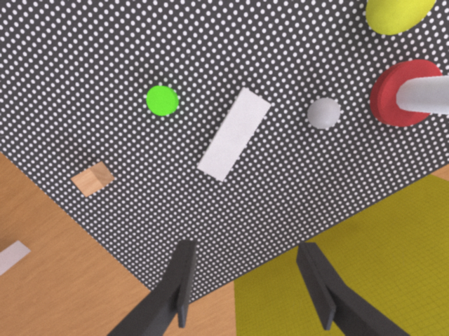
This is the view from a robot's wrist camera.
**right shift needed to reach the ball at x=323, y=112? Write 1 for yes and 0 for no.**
1

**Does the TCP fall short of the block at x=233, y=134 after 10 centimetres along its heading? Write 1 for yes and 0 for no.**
1

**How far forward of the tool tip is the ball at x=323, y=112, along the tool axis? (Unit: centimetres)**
~22.1 centimetres.

